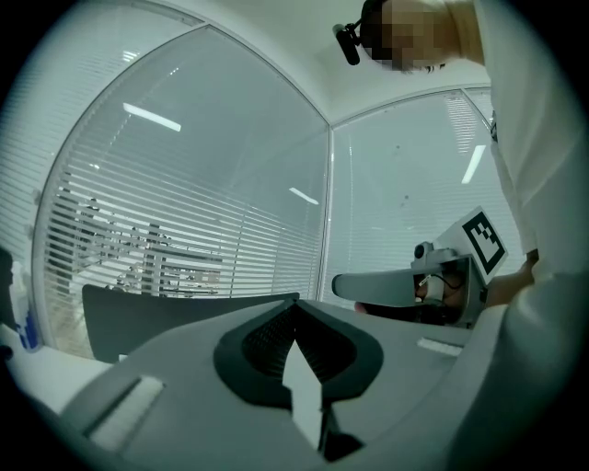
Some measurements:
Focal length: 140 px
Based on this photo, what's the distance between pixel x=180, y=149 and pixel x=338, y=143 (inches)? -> ~42.5 inches
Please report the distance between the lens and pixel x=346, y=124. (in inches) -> ~37.5 inches
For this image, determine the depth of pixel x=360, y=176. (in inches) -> ~32.2 inches
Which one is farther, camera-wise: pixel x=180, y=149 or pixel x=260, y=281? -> pixel x=260, y=281
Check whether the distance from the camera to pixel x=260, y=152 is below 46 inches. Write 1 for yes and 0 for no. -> 1
